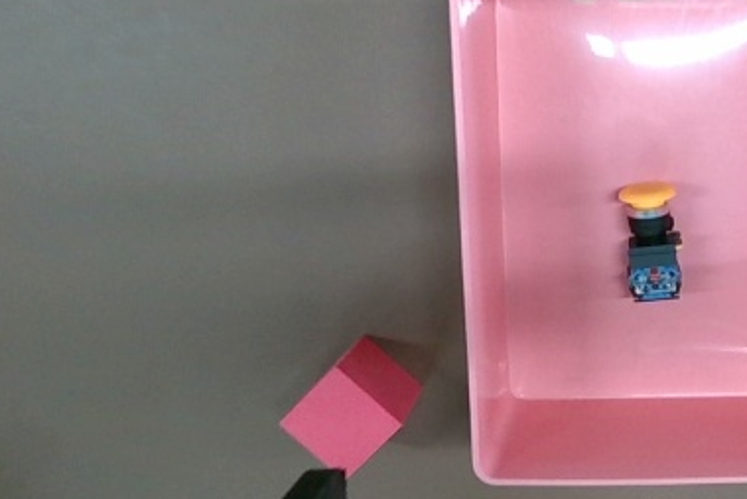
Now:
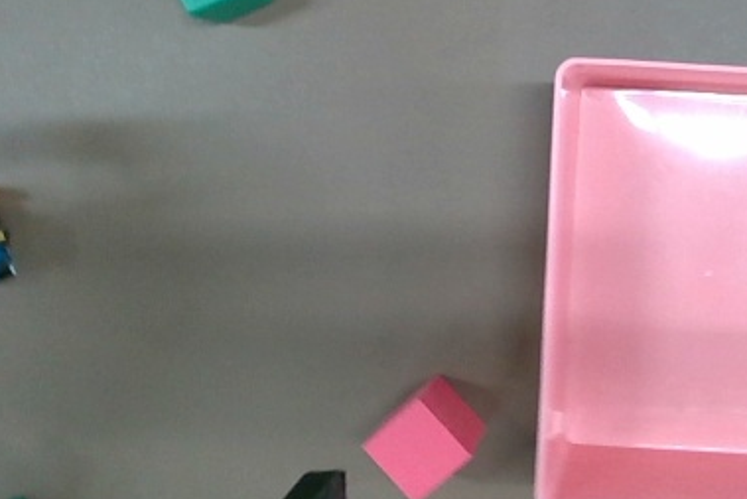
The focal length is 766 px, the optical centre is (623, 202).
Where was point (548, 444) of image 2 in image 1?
[486, 406]
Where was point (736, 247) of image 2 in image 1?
[687, 169]
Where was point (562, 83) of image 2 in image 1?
out of view
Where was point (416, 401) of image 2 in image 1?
[335, 368]
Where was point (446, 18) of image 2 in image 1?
out of view
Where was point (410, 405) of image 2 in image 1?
[329, 373]
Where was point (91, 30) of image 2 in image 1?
out of view
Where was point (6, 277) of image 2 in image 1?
out of view
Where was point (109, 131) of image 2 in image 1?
out of view
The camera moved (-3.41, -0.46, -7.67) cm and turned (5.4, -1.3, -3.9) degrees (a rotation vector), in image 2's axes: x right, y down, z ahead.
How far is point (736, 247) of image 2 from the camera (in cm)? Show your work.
In image 1: (687, 169)
Lens distortion: small
Corrected for the turn = (687, 169) rotated by (-5.4, 1.3, 3.9) degrees = (704, 246)
Parallax in x = 704 - 736 = -32 px
Pixels from centre = 704 - 623 = 81 px
Depth = (focal length · move right - pixels from centre · move ahead) / parallax = (766 · (-3.41) - 81 · (-7.67)) / (-32) = (-2612.06 - (-621.27)) / (-32) = -1990.79 / (-32) = 62.2 cm
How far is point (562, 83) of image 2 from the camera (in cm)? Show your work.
In image 1: out of view, so can't triangulate
Depth ≈ 51.4 cm
